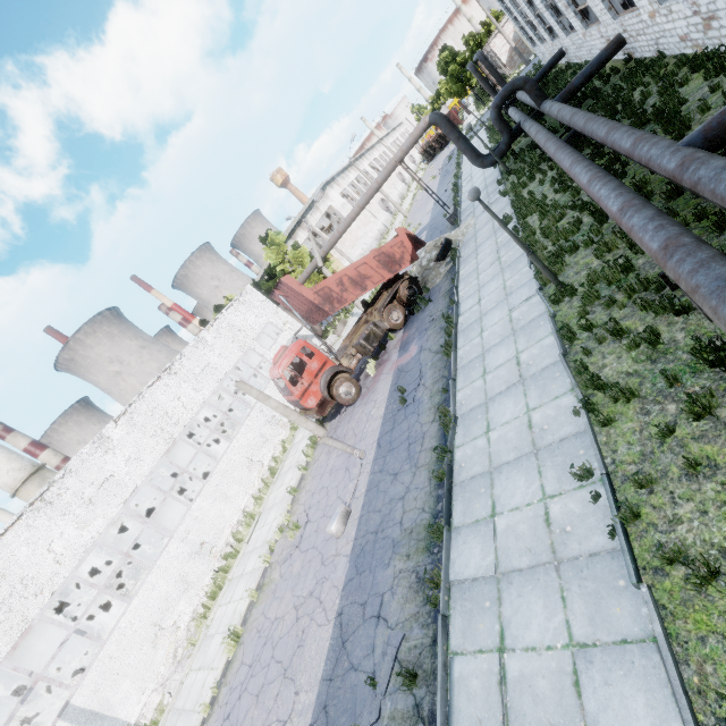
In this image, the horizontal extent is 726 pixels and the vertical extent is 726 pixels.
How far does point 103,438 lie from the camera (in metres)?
16.4

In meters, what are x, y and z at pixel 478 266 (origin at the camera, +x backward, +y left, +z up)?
(-14.89, -4.72, 3.98)

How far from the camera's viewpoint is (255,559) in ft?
46.6

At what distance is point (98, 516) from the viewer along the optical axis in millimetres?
14805

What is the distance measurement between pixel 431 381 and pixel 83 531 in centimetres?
1475

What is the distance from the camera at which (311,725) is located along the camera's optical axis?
688cm

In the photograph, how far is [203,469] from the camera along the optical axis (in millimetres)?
24844

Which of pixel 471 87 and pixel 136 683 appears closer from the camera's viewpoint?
pixel 136 683

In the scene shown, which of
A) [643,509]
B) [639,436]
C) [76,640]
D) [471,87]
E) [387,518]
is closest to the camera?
[643,509]

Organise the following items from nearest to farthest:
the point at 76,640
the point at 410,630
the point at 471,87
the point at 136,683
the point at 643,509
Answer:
1. the point at 643,509
2. the point at 410,630
3. the point at 136,683
4. the point at 76,640
5. the point at 471,87

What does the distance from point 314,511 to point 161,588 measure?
26.2 ft

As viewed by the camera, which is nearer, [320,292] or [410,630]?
[410,630]

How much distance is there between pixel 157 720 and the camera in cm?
1227

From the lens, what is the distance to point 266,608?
1111 centimetres

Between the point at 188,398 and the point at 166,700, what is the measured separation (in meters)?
12.5

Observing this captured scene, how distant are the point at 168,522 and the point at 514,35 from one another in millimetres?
64559

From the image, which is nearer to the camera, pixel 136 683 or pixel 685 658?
pixel 685 658

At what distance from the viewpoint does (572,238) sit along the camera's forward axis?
34.0 ft

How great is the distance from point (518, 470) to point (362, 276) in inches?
472

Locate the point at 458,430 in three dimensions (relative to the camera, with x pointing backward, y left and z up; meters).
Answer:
(-8.97, -2.37, -1.67)

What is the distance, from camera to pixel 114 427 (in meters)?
16.9

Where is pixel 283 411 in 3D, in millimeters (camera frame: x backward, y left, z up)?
(-16344, 3601, -2171)

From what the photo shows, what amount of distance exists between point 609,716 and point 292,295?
1541 centimetres
